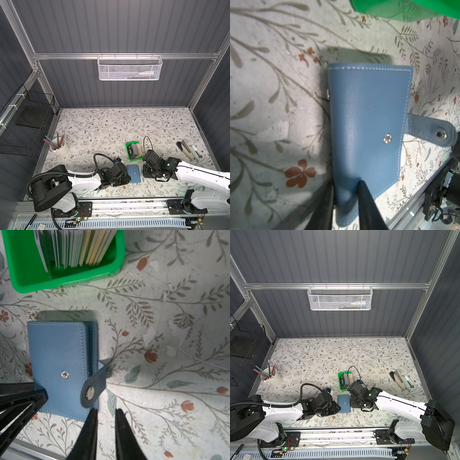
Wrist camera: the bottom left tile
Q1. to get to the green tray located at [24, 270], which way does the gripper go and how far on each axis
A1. Left: 7.0 centimeters / up: 9.0 centimeters / forward: 6.7 centimeters

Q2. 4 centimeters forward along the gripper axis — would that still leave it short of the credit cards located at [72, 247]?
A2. Yes

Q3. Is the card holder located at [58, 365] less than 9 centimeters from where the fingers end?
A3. Yes

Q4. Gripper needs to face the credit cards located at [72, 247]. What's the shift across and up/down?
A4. Left: 2.4 centimeters / up: 10.3 centimeters

